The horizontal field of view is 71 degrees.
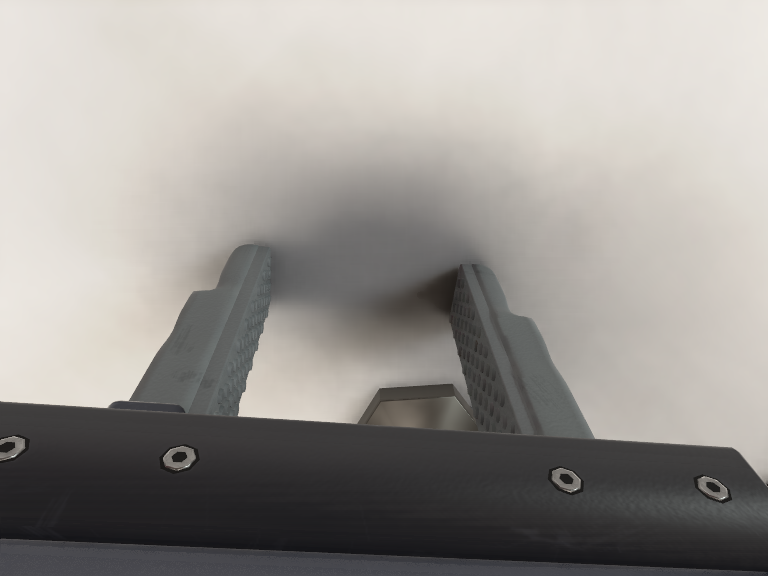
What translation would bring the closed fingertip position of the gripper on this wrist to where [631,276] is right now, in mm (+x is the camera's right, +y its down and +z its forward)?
(83, -2, 2)

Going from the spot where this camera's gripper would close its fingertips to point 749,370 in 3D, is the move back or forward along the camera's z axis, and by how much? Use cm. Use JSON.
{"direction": "forward", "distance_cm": 2.2}

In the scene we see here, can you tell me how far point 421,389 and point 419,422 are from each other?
0.01 m

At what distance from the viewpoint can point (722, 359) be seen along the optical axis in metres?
0.18

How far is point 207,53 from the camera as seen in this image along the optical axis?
0.432 feet

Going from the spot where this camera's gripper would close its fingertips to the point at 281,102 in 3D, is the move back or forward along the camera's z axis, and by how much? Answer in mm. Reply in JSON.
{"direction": "back", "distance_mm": 26}

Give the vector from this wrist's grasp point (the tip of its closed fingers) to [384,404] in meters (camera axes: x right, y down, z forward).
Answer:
(0.006, 0.040, 0.014)

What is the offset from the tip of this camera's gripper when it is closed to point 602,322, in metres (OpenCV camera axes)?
(0.077, 0.012, 0.010)

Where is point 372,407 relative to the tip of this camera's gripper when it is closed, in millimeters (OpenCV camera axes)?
(2, 42, 19)

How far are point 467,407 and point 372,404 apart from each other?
3.3 centimetres

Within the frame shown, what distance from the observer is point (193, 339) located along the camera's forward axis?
11.1 centimetres

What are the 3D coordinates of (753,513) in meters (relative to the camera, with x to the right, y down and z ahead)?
(0.048, 0.030, 0.070)

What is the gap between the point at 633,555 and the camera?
0.06 metres

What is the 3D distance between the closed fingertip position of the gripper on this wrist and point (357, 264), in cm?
0.7

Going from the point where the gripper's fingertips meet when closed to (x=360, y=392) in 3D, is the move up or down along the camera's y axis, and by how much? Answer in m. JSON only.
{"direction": "down", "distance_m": 0.037}

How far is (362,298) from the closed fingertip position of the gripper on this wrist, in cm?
0.5

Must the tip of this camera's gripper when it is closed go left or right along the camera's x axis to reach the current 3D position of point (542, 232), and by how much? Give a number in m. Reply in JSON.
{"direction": "right", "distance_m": 0.053}

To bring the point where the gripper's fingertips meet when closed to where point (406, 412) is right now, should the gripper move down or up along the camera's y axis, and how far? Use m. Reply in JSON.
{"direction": "down", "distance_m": 0.042}

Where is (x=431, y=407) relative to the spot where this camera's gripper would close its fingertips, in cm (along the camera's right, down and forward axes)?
(2.2, 4.1, 1.4)

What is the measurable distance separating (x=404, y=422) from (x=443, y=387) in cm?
1.8
